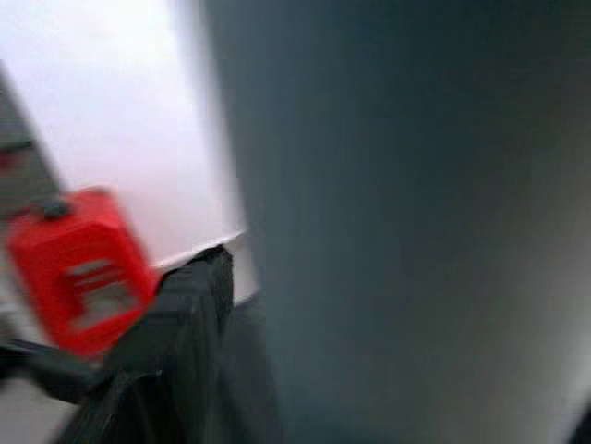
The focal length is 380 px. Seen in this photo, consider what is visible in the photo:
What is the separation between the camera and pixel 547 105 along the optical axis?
0.223 feet

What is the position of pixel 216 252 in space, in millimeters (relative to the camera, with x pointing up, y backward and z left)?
(-10, -100, 21)

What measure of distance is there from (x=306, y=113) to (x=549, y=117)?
0.153 feet

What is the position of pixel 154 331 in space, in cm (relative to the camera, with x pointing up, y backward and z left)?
(-2.1, -6.7, 2.6)

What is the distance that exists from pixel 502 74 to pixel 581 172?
0.03 metres

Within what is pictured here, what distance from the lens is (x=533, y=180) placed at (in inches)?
2.99

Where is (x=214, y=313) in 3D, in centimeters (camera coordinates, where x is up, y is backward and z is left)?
(-2.1, -8.2, 1.8)

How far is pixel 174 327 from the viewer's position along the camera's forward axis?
0.07 m

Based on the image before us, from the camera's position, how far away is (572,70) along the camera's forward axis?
0.209 ft

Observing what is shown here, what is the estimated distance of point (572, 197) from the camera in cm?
7.6

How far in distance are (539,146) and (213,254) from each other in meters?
0.08

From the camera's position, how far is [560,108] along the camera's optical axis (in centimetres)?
6.8

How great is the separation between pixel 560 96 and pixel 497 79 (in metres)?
0.01

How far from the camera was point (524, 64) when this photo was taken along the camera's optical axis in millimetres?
65

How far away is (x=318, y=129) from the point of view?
61 mm

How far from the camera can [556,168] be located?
73mm
